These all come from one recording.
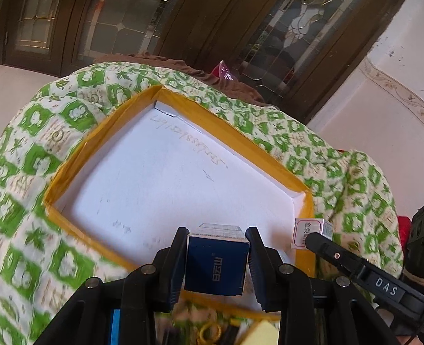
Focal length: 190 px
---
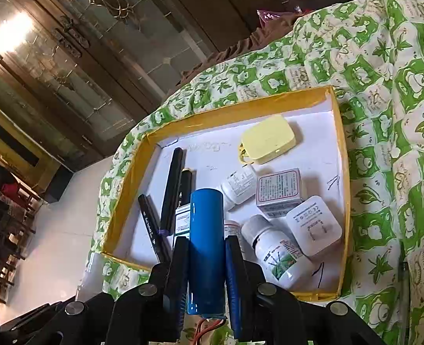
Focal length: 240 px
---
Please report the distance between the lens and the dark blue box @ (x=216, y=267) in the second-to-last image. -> ~0.092 m
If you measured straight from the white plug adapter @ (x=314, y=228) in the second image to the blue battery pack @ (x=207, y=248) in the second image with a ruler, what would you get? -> ~0.130 m
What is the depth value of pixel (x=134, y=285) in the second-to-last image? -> ~0.062 m
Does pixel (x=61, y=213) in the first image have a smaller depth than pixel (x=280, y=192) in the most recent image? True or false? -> True
